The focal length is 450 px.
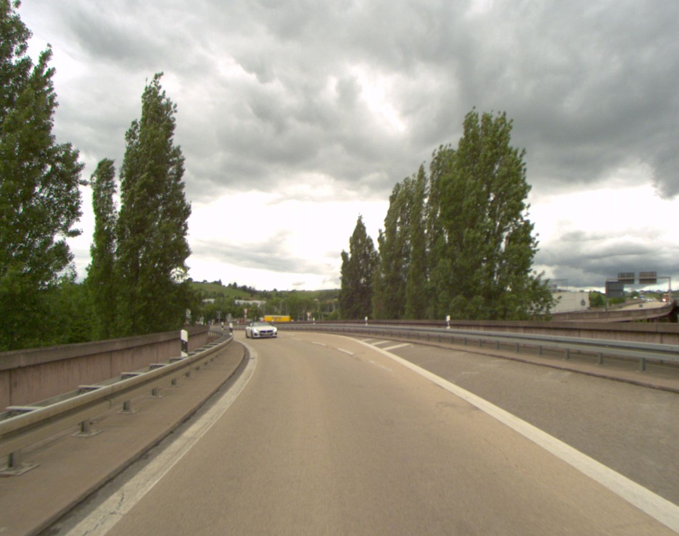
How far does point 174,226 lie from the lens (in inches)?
1017

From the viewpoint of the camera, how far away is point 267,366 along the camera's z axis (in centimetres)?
1489

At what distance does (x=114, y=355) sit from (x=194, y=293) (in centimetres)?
1950

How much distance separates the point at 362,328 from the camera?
31222 mm

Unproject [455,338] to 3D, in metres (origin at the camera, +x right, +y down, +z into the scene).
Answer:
(4.79, 2.90, 18.26)

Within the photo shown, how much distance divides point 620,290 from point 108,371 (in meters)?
73.6

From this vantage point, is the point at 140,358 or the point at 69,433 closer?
the point at 69,433

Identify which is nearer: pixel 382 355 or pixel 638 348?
pixel 638 348

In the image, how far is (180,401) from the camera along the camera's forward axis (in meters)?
8.55

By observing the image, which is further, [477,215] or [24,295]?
[477,215]

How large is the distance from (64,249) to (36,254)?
4.03 ft

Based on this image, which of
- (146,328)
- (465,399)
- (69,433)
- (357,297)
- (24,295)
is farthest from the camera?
(357,297)

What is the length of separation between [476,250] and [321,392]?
83.2 ft

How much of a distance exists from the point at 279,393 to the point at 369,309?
48399mm

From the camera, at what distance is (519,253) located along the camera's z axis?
32.7m

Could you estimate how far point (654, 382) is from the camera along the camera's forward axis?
343 inches

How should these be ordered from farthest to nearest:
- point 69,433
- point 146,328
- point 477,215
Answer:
point 477,215 → point 146,328 → point 69,433

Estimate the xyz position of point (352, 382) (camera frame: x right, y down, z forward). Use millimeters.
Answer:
(344, 2799, 10816)

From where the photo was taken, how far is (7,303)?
50.5 ft

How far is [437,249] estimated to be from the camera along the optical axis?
3548 centimetres

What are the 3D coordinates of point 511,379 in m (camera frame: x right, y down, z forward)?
(3.99, 2.58, 10.15)

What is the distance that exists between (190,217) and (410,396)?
23.9 meters

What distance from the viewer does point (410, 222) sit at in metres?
52.1
